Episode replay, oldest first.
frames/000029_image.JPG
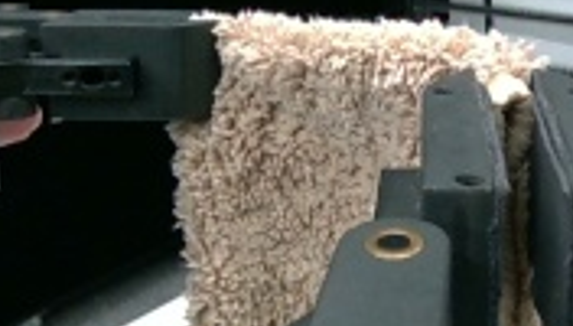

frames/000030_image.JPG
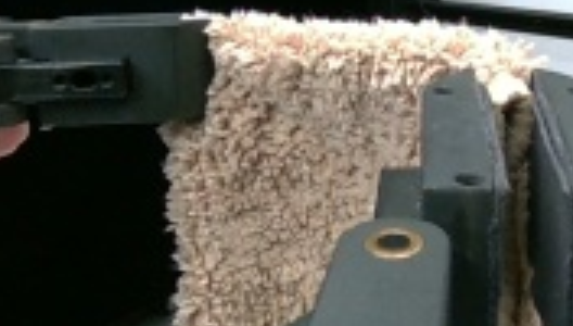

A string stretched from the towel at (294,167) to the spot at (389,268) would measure 0.11 metres.
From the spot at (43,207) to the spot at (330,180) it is 1.47 metres.
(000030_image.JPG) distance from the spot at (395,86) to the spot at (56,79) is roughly 0.08 metres
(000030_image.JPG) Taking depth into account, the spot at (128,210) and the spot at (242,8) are 0.51 metres apart.
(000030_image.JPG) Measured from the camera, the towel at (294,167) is 0.18 metres away.
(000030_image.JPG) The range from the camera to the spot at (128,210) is 1.67 metres.
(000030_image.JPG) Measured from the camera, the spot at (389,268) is 0.07 metres away.
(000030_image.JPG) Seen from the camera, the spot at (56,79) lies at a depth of 0.17 metres.
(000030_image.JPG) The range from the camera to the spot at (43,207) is 1.57 metres.
